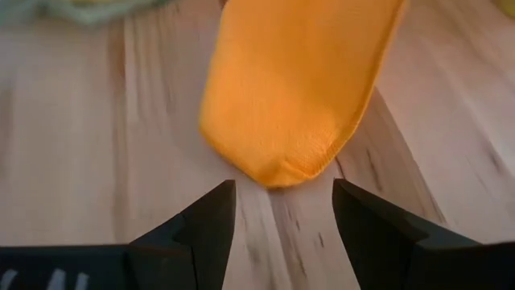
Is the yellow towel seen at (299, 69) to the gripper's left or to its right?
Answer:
Right.
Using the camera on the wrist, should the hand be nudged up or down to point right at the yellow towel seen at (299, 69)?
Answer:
Up.
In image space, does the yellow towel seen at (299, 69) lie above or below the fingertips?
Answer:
Above.
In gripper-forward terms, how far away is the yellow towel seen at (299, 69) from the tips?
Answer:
55 millimetres.
